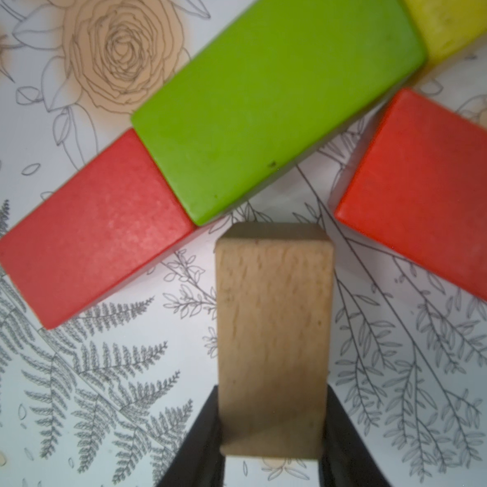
Which way should I jog the tool to line it up with the red stem block at (95,232), left or right?
a) left
b) right
-> a) left
Which gripper-frame move puts the fingers right at the tan block at (272,318)?
a) right by 0.001 m; up by 0.043 m; back by 0.011 m
b) right by 0.001 m; down by 0.043 m; back by 0.011 m
-> a) right by 0.001 m; up by 0.043 m; back by 0.011 m
If I'm the end effector, what's the offset to the green block at (275,100) from my fingertips?
a) right by 0.001 m; down by 0.087 m; forward by 0.000 m
b) right by 0.001 m; up by 0.087 m; forward by 0.000 m
-> b) right by 0.001 m; up by 0.087 m; forward by 0.000 m
In the hand cam, gripper up or down to aim squarely at the red stem block at (95,232)?
a) down
b) up
-> b) up
